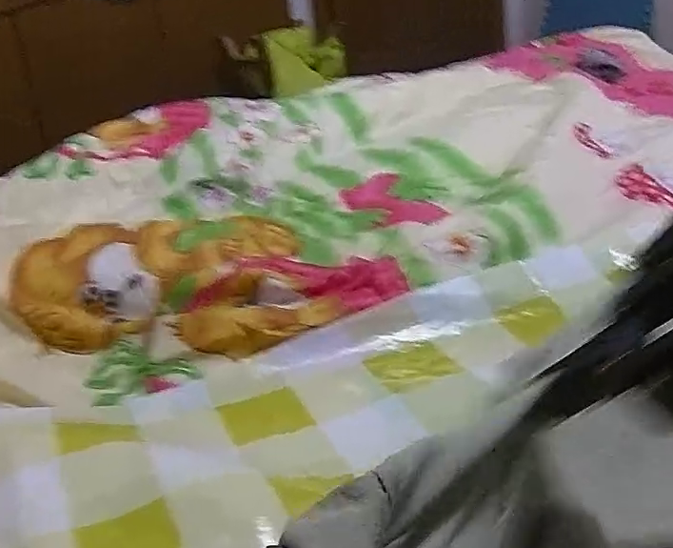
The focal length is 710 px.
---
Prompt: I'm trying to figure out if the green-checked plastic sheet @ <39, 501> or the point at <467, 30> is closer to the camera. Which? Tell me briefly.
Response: The green-checked plastic sheet @ <39, 501>, I think.

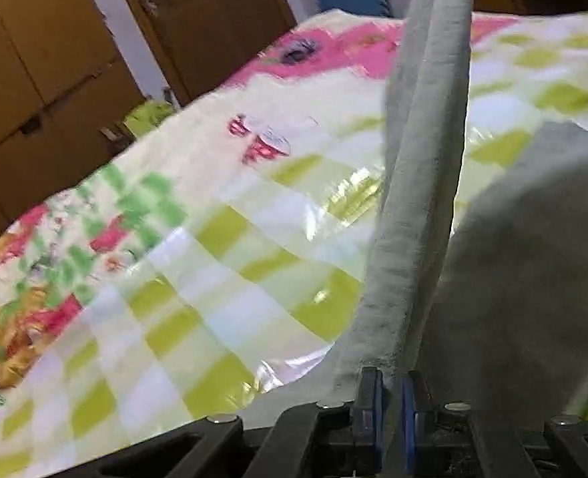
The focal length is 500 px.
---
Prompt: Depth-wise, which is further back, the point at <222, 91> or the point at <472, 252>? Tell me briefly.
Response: The point at <222, 91> is further away.

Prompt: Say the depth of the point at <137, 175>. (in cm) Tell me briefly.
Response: The camera is 94.5 cm from the point at <137, 175>.

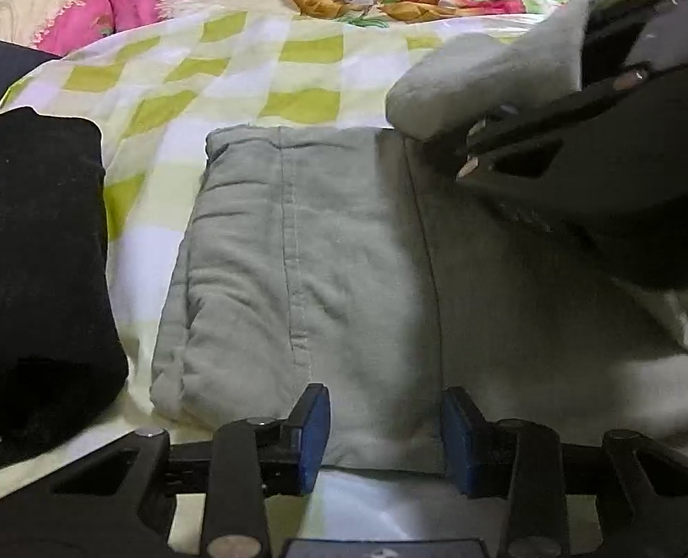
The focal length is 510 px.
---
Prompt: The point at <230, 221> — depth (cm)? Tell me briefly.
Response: Roughly 21.7 cm from the viewpoint.

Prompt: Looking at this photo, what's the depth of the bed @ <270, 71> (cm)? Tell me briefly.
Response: That's 40.4 cm.

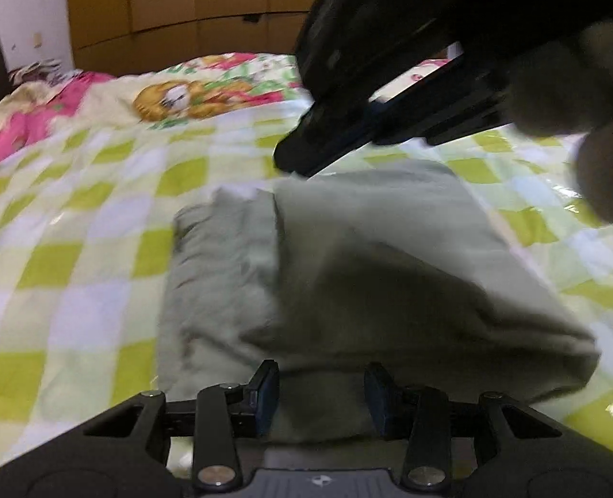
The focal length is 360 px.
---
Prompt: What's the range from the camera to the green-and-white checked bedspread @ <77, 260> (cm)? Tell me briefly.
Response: It's about 25.0 cm away.

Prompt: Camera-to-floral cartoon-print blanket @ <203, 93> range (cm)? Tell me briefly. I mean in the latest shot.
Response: Somewhere near 66.3 cm.

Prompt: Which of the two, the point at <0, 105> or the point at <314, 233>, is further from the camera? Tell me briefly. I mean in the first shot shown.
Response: the point at <0, 105>

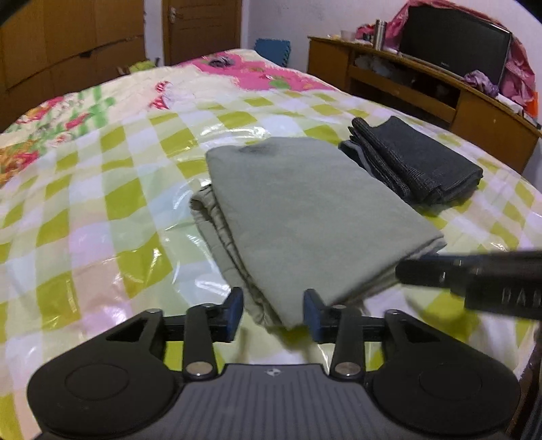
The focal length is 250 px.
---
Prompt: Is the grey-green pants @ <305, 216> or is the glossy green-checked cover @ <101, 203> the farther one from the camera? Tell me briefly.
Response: Looks like the glossy green-checked cover.

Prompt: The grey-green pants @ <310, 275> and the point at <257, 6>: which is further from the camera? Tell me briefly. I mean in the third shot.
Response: That would be the point at <257, 6>.

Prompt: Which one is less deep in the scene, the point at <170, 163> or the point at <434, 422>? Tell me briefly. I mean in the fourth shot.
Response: That would be the point at <434, 422>.

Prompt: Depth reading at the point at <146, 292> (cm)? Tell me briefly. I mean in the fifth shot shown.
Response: Roughly 20.7 cm from the viewpoint.

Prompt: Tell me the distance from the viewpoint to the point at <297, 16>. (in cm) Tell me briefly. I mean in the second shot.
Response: The depth is 300.5 cm.

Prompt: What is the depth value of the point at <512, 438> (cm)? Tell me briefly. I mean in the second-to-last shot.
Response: 6.1 cm.

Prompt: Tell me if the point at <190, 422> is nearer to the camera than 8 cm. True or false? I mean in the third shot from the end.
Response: false

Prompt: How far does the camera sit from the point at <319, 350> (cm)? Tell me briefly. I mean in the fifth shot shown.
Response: It's 17.5 cm away.

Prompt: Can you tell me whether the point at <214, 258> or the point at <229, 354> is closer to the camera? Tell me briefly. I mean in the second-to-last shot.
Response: The point at <229, 354> sits closer.

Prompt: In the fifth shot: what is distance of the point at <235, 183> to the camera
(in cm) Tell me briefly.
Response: The point at <235, 183> sits about 23.4 cm away.

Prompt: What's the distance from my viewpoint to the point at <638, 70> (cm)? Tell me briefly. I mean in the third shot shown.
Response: 9.5 cm.

